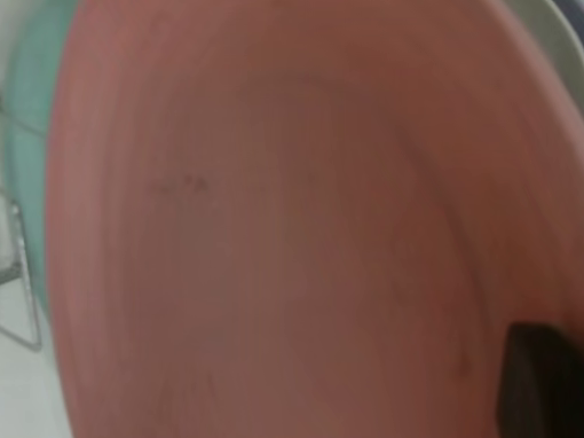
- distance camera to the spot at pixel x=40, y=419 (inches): 15.2
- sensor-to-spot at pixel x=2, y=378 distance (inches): 14.4
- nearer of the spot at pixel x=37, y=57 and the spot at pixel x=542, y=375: spot at pixel x=542, y=375
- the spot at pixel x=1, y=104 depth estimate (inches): 13.0
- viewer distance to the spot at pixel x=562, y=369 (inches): 4.1
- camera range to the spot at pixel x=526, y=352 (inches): 4.4
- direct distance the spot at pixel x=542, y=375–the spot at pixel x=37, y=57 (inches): 10.5
